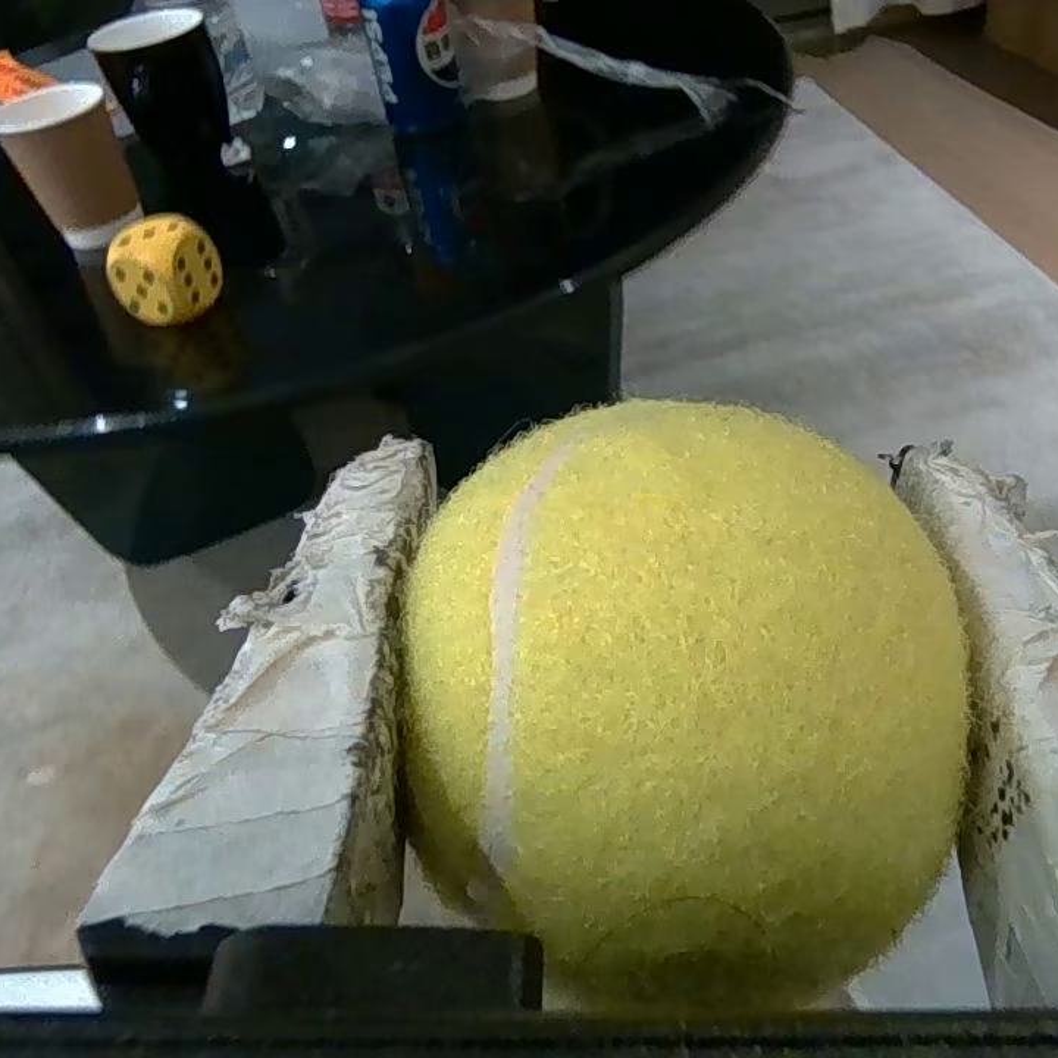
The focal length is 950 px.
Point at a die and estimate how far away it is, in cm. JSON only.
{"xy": [160, 259], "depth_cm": 57.7}
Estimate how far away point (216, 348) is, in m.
0.581
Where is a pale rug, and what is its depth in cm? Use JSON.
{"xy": [847, 310], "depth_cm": 125.7}
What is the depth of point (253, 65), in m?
0.843
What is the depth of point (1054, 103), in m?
1.654
